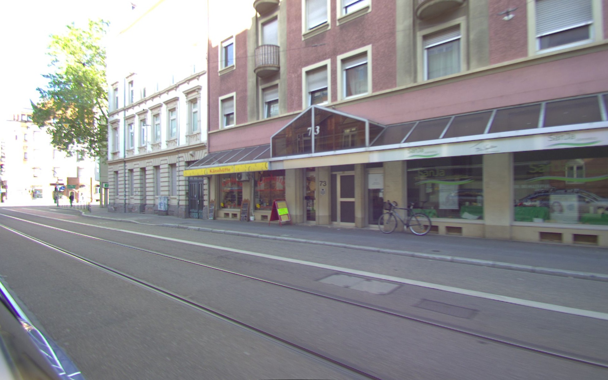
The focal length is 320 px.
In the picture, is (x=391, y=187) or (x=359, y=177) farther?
(x=359, y=177)

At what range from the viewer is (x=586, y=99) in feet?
25.2

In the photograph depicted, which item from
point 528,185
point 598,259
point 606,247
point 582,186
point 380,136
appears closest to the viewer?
point 598,259

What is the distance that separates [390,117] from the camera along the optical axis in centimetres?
1109

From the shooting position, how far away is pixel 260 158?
13.6 m

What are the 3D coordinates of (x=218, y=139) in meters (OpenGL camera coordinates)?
(-4.61, 2.74, -17.88)

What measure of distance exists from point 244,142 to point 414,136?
9247mm

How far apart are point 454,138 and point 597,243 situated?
416cm

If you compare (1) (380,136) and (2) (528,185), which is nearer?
(2) (528,185)

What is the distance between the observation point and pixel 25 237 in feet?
38.9

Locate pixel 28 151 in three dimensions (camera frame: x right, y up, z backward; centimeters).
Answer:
(-5423, 728, -6318)

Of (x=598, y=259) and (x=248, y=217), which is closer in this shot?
(x=598, y=259)

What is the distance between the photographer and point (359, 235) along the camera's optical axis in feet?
34.1

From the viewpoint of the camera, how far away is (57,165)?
212 ft

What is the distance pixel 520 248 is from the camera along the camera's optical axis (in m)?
7.65

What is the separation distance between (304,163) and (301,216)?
10.3ft

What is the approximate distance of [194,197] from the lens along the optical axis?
19.9m

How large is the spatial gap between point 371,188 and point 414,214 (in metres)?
2.94

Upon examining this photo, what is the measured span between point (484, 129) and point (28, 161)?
80429 mm

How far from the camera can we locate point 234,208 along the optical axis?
17254 millimetres

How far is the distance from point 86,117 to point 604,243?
37.8 metres

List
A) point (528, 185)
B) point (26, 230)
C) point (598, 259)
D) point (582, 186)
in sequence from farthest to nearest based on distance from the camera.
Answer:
point (26, 230)
point (582, 186)
point (528, 185)
point (598, 259)

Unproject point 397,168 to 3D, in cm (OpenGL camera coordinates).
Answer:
(339, 69, -1094)
